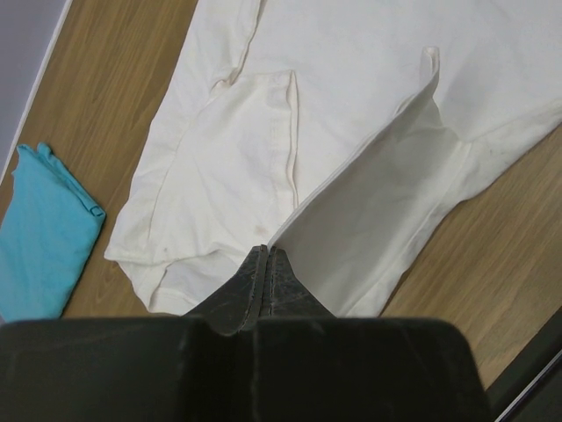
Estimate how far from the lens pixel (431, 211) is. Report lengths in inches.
about 10.4in
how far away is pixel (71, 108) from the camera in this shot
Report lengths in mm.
about 501mm
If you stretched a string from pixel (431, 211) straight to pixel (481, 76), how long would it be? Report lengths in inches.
about 4.4in
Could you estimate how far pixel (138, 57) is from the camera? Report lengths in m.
about 0.442m
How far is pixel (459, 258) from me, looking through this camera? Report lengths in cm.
about 26.9cm
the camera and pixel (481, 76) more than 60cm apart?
no
